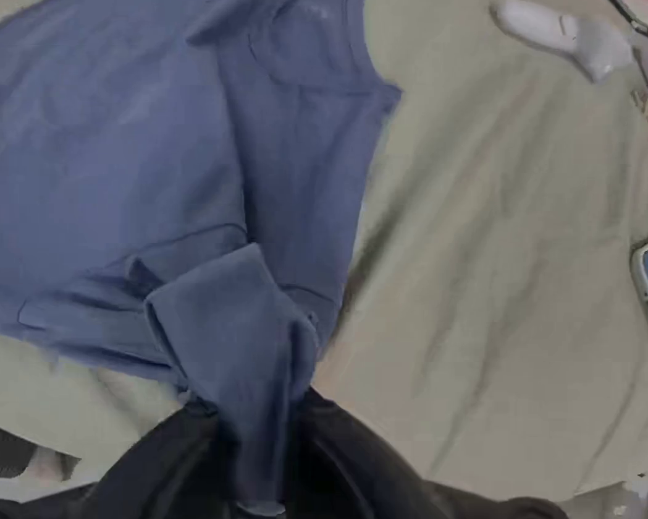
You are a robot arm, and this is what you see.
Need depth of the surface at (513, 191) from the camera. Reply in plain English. The distance from the camera to the surface at (513, 191) is 19.8 cm.
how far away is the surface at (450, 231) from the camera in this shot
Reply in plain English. From the lens, the surface at (450, 231) is about 19.0 cm away.
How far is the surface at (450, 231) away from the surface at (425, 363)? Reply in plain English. The estimated distance from the surface at (425, 363) to the surface at (450, 231) is 7.2 cm.
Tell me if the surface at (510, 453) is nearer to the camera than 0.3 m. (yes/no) Yes.
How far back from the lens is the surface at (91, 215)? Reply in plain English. The surface at (91, 215) sits 18.5 cm from the camera.
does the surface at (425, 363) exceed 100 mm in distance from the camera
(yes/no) Yes.
